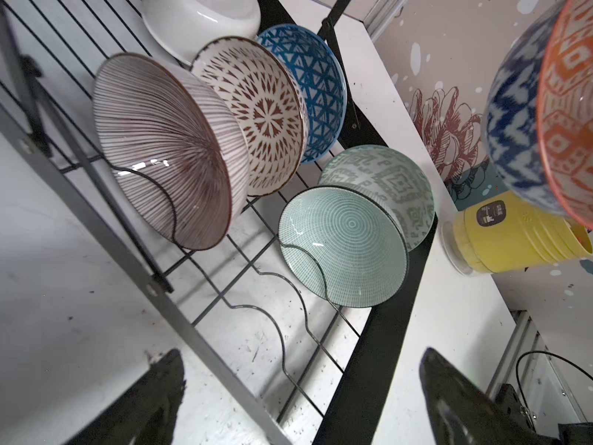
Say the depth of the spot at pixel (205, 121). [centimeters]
Approx. 12.3 cm

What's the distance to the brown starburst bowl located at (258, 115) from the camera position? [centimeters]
Approx. 23.8 cm

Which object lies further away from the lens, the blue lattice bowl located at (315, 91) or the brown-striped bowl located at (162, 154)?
The blue lattice bowl

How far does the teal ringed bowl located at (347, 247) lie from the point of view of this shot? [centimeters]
Approx. 22.8 cm

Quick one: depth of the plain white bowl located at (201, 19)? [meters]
Approx. 0.208 m

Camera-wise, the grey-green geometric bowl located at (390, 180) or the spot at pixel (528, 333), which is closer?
The grey-green geometric bowl located at (390, 180)

